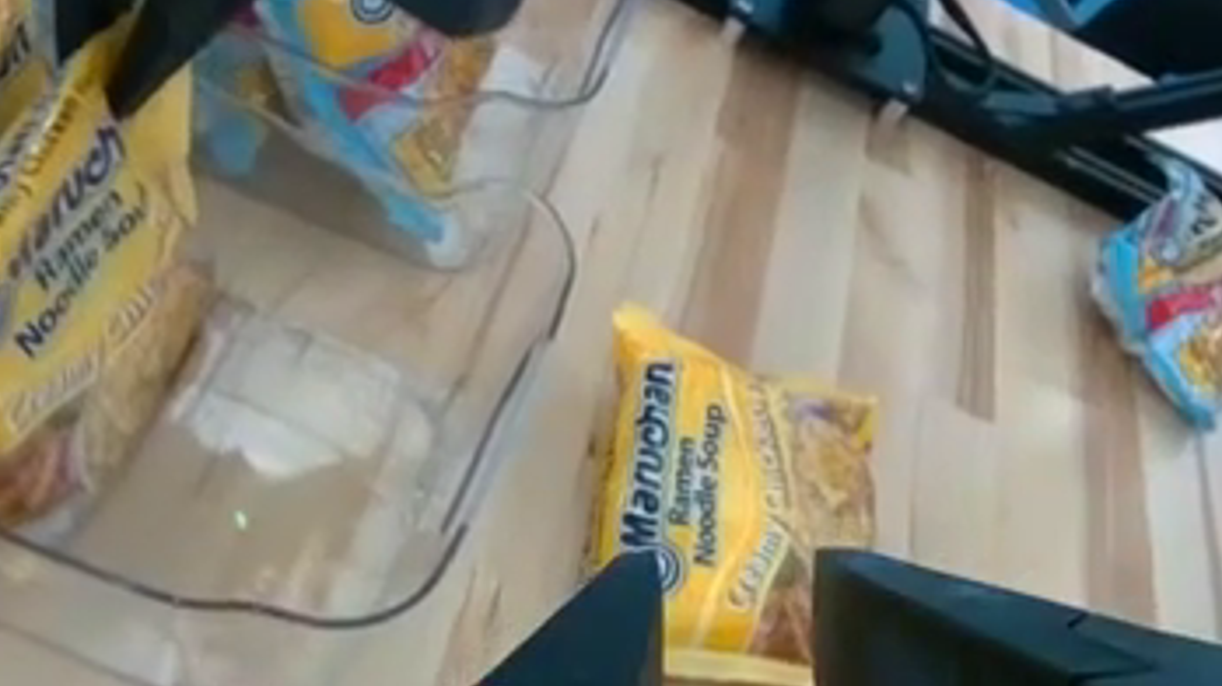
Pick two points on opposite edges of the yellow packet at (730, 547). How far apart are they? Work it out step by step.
Physical span ~ 12.4 cm
Opposite edges: (716, 681), (750, 371)
Apparent span = sqrt((750 - 716)**2 + (681 - 371)**2) = 312 px
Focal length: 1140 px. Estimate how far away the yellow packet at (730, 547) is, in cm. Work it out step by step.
Distance = focal length * physical span / apparent span = 1140 * 12.4 / 312 = 45.3 cm
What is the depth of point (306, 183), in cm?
46.0
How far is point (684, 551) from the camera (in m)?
0.411
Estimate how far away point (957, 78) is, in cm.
69.6
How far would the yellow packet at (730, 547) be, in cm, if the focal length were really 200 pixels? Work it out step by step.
Distance = focal length * physical span / apparent span = 200 * 12.4 / 312 = 7.9 cm
